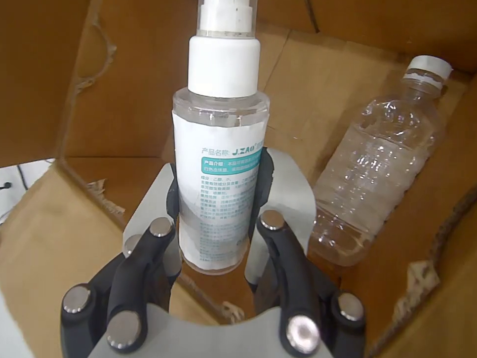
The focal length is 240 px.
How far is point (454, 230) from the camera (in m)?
0.102
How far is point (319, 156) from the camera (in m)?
0.252
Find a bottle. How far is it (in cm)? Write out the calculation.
Pixel: (219, 115)
Edges: (173, 104), (268, 104)
Span in the image = 268 - 173 = 95 px
Real span: about 3.8 cm
Depth = focal length * real span / span in the image = 240 * 3.8 / 95 = 9.6 cm
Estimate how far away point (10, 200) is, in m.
2.037
